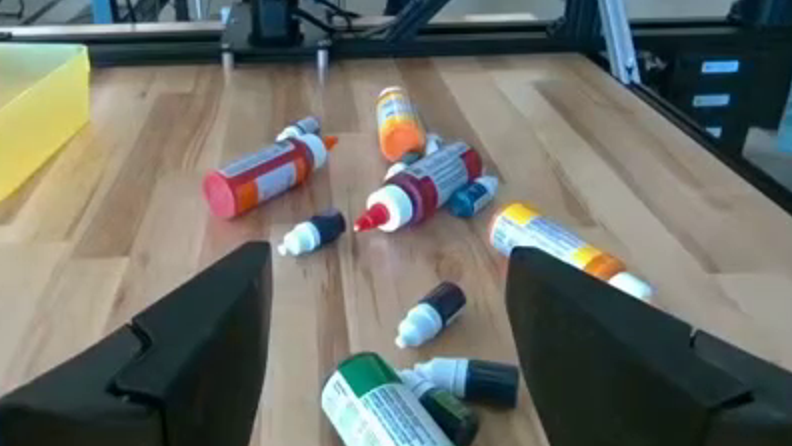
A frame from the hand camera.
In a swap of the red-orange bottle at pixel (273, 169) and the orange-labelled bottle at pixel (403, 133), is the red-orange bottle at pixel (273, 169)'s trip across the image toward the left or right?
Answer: Right.
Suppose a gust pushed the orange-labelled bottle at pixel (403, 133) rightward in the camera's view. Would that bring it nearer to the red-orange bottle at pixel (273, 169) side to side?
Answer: No.
